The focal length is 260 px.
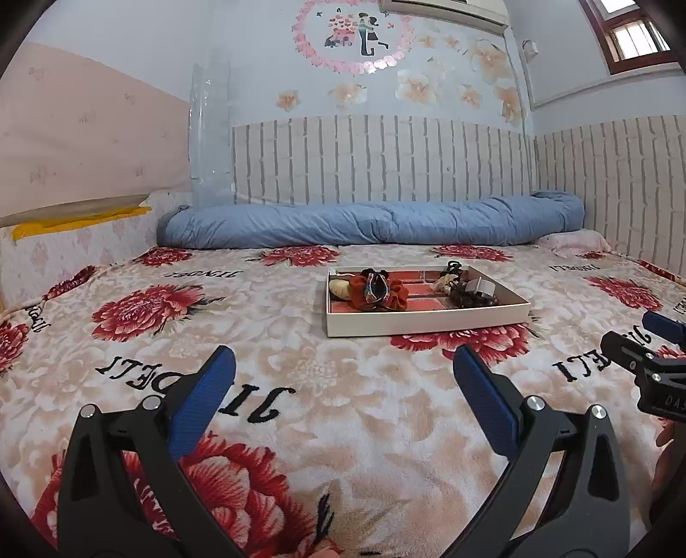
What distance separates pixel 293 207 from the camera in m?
1.08

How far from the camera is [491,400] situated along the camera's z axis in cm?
7.4

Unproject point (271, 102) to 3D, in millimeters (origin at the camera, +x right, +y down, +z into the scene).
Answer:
(-398, -949, 1215)

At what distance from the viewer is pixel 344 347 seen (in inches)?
13.15

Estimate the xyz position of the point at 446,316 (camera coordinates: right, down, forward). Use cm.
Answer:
(14.6, 6.2, 35.3)

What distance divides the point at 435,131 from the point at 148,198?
1.48 m

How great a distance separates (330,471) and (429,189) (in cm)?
142.8

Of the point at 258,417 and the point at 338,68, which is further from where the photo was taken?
the point at 338,68

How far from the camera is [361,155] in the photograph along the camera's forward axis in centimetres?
130.7

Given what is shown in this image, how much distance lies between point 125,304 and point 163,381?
1.152 ft

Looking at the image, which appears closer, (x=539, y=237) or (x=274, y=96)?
(x=539, y=237)

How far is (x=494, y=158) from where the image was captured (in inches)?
50.49

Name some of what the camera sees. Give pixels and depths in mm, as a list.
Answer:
- red scrunchie [395,296]: 414 mm
- floral blanket [300,386]: 257 mm
- shallow white tray [429,324]: 355 mm
- long rolled blue quilt [373,223]: 971 mm

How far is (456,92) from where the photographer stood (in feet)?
3.86

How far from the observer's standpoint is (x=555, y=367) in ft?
0.79

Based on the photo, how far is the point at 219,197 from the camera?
1.35m

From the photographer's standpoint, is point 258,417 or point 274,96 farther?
point 274,96

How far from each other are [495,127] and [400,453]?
1.71 meters
